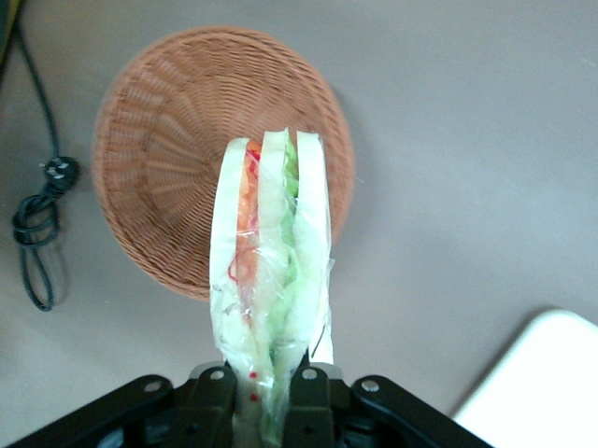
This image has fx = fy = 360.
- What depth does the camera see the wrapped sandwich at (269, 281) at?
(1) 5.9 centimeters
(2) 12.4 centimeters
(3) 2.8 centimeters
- 2
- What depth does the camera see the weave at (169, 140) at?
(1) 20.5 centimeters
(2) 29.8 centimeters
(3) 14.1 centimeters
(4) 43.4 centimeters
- 4
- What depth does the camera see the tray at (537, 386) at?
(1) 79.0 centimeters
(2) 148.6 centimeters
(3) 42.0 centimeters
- 3
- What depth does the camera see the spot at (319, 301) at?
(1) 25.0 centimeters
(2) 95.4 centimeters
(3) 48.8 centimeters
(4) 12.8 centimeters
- 4
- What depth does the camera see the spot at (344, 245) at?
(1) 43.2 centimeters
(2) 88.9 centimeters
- 1
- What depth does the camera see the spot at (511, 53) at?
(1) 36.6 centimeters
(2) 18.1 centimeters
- 1
